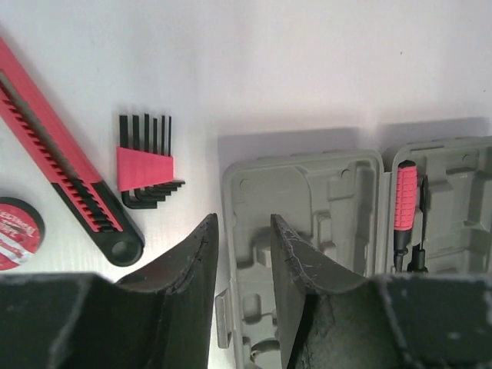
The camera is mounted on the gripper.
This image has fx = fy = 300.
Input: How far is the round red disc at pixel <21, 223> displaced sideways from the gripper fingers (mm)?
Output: 132 mm left to line up with the round red disc at pixel <21, 223>.
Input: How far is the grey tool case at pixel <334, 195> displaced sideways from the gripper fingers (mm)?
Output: 70 mm right to line up with the grey tool case at pixel <334, 195>.
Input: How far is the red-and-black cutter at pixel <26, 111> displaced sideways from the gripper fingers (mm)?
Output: 122 mm left to line up with the red-and-black cutter at pixel <26, 111>.
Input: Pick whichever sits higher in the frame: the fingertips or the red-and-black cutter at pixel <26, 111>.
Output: The red-and-black cutter at pixel <26, 111> is higher in the frame.
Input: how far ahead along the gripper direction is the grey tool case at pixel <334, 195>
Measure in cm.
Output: That'd be 6.2 cm.
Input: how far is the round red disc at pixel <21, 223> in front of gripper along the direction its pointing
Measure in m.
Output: It's 0.014 m.
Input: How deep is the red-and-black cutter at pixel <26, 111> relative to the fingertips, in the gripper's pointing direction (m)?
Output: About 0.058 m.
